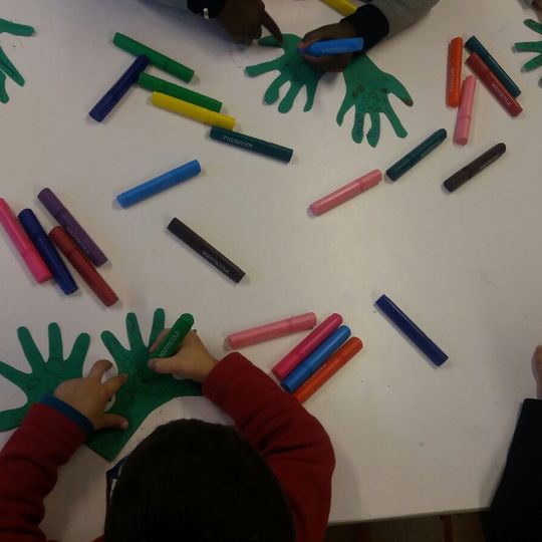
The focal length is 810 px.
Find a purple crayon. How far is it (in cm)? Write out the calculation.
Location: (71, 227)
Edges: (41, 191), (103, 263)
Size in pixels = sqrt((103 - 41)**2 + (263 - 191)**2) = 95 px
Physical size ~ 12.3 cm
Depth = focal length * physical size / size in pixels = 810 * 12.3 / 95 = 104.9 cm
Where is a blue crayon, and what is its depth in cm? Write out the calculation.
Location: (47, 251)
Edges: (22, 211), (72, 292)
Size in pixels = sqrt((72 - 22)**2 + (292 - 211)**2) = 95 px
Physical size ~ 12.1 cm
Depth = focal length * physical size / size in pixels = 810 * 12.1 / 95 = 103.2 cm
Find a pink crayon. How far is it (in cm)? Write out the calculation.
Location: (272, 330)
Edges: (228, 342), (315, 318)
Size in pixels = sqrt((315 - 228)**2 + (342 - 318)**2) = 90 px
Physical size ~ 11.5 cm
Depth = focal length * physical size / size in pixels = 810 * 11.5 / 90 = 103.5 cm
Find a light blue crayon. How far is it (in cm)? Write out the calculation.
Location: (159, 184)
Edges: (118, 203), (200, 166)
Size in pixels = sqrt((200 - 118)**2 + (203 - 166)**2) = 90 px
Physical size ~ 11.9 cm
Depth = focal length * physical size / size in pixels = 810 * 11.9 / 90 = 107.1 cm
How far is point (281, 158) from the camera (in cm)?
112.9
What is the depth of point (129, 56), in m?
1.156
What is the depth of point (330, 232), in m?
1.105
